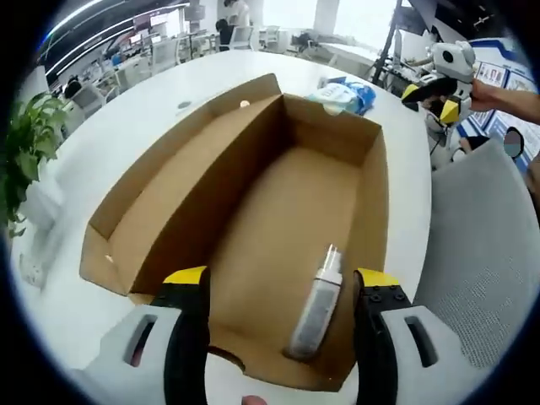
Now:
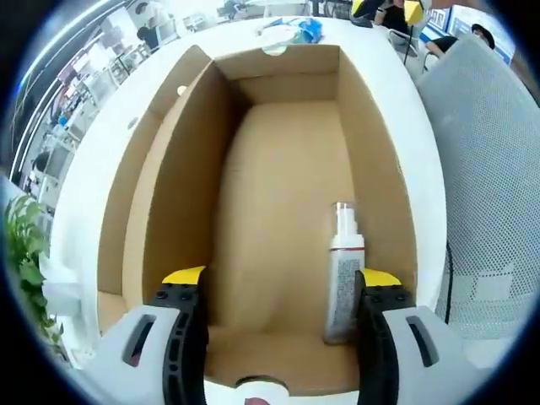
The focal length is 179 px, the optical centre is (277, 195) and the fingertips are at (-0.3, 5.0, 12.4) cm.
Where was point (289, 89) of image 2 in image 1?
[329, 145]
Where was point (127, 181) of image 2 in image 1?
[162, 153]
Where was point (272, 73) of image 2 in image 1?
[321, 127]
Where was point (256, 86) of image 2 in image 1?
[304, 131]
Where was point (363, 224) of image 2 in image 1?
[344, 267]
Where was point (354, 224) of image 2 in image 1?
[338, 264]
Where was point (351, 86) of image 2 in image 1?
[376, 163]
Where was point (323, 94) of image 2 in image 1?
[352, 160]
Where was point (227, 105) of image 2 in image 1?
[274, 134]
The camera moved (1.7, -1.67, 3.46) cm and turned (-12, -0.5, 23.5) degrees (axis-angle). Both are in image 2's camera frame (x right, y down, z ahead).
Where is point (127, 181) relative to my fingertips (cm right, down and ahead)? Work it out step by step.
Match in image 1: (162, 153)
Lens distortion: too large to triangulate
Estimated depth ~ 18.5 cm
Right of the camera ~ -21.0 cm
Down from the camera ~ -2.0 cm
From the fingertips = (right, down, depth) - fingertips = (-21.0, -2.0, 18.5) - (-0.3, 5.0, 12.4) = (-20.7, -7.0, 6.1) cm
Is that point where the fingertips would close? no
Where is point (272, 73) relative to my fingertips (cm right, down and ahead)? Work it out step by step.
Match in image 1: (321, 127)
Lens distortion: too large to triangulate
Estimated depth ~ 18.2 cm
Right of the camera ~ -0.7 cm
Down from the camera ~ -14.9 cm
From the fingertips = (right, down, depth) - fingertips = (-0.7, -14.9, 18.2) - (-0.3, 5.0, 12.4) = (-0.4, -19.9, 5.8) cm
Is that point where the fingertips would close? no
